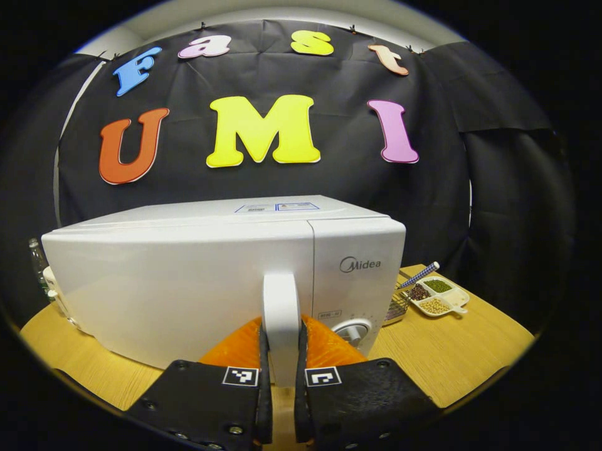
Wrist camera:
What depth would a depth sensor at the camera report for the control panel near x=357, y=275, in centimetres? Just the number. 13.5
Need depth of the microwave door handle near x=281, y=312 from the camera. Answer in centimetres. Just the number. 10.6
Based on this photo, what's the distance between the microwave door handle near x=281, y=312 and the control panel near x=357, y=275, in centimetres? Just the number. 6.2
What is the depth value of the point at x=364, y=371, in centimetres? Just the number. 6.3
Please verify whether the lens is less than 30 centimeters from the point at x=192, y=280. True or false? True.
